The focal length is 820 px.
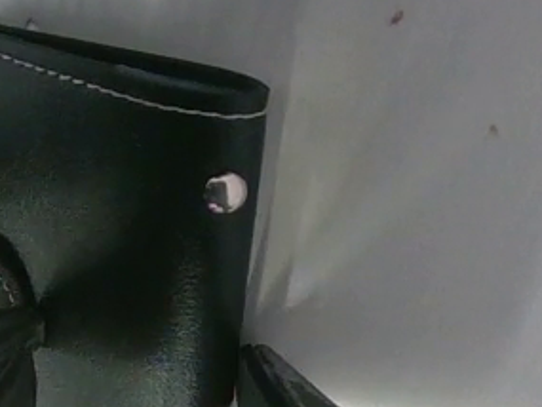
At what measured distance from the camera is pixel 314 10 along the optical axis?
0.127m

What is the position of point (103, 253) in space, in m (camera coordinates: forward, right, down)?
(0.141, -0.029, 0.009)

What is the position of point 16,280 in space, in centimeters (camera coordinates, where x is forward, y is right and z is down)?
(15.3, -4.9, 1.5)

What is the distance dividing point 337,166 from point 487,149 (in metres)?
0.023

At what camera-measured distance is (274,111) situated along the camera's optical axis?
0.134 meters

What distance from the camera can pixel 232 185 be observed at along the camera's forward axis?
0.425 ft

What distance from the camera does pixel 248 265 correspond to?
141 millimetres

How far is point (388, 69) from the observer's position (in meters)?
0.124

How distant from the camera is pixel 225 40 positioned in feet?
0.442

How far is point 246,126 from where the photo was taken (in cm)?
12.7

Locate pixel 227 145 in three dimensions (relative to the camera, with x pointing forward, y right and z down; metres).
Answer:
(0.127, -0.007, -0.009)

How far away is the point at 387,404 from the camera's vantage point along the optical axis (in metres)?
0.140

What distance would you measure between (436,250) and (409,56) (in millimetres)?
29

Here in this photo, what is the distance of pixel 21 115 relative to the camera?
0.141m

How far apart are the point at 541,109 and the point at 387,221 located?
2.7cm

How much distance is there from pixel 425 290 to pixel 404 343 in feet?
0.034

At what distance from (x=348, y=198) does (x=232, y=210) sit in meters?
0.018

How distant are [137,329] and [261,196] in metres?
0.032
